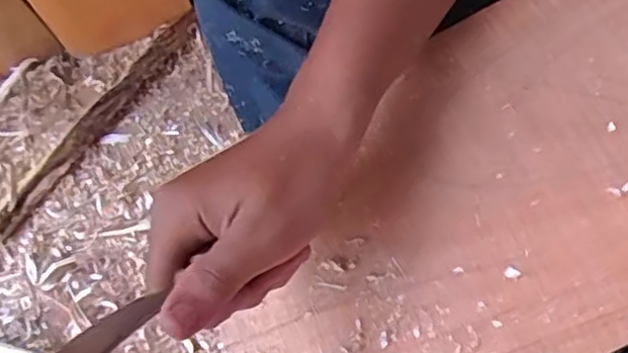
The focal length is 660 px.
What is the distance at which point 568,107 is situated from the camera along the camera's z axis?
354 millimetres

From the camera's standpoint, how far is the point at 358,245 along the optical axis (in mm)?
369

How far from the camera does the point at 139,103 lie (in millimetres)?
598

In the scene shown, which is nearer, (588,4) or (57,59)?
(588,4)

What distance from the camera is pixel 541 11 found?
37.8cm

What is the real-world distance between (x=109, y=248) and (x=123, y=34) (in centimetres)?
19.6

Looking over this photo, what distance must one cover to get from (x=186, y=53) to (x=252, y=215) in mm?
362

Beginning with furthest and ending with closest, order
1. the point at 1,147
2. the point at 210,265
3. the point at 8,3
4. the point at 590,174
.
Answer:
1. the point at 1,147
2. the point at 8,3
3. the point at 590,174
4. the point at 210,265

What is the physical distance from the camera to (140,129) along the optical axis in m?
0.594

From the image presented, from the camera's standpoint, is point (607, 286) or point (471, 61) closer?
point (607, 286)

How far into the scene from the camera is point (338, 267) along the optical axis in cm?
36.7

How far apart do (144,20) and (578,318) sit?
1.518 feet

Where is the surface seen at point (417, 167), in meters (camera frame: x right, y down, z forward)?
(0.059, -0.006, 0.372)

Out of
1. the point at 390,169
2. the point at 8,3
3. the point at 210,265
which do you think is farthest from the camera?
the point at 8,3

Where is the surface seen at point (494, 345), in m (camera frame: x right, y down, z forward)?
(0.090, 0.083, 0.330)

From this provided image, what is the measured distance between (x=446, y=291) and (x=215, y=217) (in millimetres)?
132

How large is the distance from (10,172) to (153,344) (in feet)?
0.636

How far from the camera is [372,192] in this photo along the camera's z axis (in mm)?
375

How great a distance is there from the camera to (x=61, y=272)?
0.552 m

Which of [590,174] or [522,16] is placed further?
[522,16]

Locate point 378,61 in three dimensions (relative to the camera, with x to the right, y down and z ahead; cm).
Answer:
(3.3, -5.7, 32.3)

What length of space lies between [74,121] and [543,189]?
419 millimetres

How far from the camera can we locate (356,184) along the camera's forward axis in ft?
1.239
